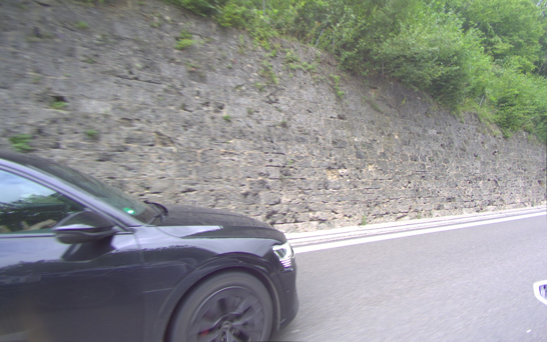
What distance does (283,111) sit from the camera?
716 cm

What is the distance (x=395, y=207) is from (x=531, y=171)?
39.7 ft

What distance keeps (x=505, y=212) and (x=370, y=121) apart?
699cm

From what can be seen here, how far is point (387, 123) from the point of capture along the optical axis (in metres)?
9.30

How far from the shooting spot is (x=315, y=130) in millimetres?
7665

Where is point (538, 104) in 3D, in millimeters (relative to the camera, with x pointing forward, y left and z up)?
(17274, -16171, 4054)

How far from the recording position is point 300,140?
7293 mm

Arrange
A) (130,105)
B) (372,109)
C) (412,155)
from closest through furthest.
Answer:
1. (130,105)
2. (372,109)
3. (412,155)

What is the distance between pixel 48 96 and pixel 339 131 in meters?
6.62

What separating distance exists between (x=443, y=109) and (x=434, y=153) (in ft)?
7.04

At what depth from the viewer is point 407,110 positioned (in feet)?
33.1

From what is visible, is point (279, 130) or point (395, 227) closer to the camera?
point (279, 130)

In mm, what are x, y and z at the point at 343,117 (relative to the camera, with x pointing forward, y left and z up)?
(8385, -2033, 1583)

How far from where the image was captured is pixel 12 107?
4484 mm

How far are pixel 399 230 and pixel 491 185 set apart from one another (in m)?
8.12

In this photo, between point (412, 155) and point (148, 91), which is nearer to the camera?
point (148, 91)

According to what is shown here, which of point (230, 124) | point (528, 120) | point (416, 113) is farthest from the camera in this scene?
point (528, 120)

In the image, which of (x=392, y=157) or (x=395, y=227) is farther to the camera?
(x=392, y=157)

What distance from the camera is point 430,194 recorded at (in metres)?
9.70

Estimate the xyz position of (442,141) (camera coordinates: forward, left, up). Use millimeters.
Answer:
(10997, -6547, 1175)

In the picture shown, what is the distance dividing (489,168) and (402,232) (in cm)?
860

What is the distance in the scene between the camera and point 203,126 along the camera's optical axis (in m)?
6.03

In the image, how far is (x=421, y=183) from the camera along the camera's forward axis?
9616 millimetres
